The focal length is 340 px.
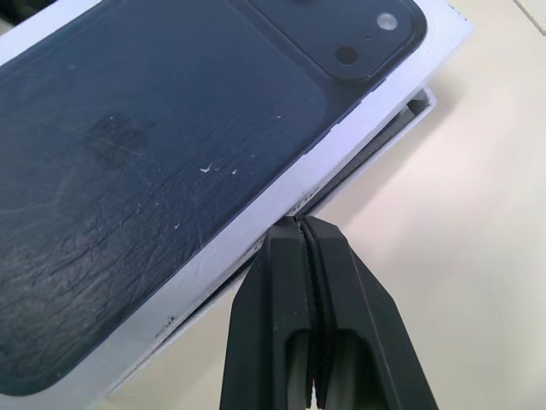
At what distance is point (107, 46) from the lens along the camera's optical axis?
100mm

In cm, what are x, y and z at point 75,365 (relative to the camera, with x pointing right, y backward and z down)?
(-4.5, -7.7, 3.7)

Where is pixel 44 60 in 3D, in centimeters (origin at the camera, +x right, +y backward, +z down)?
(-6.3, -9.4, -4.1)

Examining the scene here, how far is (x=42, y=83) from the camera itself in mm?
93

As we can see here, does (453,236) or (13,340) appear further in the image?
(453,236)

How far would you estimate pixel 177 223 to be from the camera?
90 mm

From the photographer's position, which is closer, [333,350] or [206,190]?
[333,350]

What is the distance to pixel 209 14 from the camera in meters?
0.10

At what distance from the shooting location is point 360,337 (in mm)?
57

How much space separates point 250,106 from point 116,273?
0.06m

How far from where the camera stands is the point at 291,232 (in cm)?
8.6

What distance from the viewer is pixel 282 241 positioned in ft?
0.27

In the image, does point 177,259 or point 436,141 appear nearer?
point 177,259

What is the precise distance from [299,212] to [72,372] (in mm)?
72

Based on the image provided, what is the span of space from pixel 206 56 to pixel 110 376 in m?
0.09

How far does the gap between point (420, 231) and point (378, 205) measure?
0.069 ft

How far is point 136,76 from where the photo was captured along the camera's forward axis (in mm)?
99

